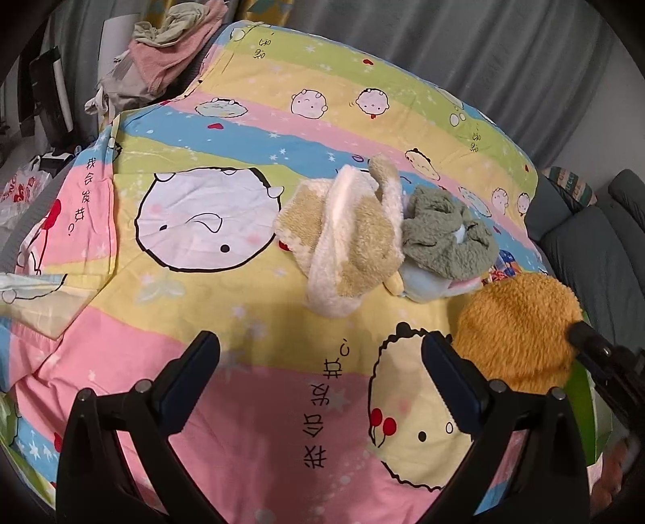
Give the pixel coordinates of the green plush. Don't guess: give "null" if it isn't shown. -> (448, 239)
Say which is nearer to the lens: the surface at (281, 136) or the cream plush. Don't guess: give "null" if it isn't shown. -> the cream plush
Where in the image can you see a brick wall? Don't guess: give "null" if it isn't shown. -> null
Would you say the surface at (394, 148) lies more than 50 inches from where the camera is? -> nope
